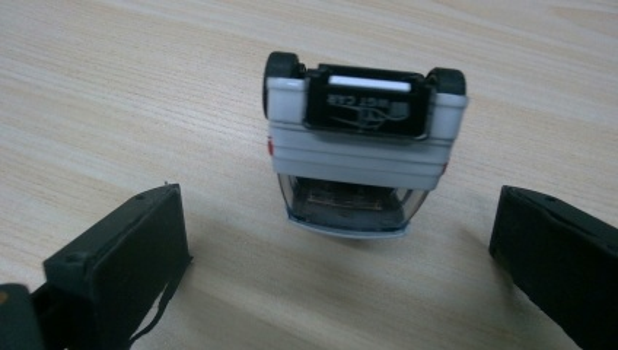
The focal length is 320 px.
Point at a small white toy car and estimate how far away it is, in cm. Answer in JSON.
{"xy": [362, 143], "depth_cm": 5.9}
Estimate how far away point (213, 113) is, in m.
0.123
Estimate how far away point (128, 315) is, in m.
0.061
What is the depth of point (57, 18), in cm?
14.9
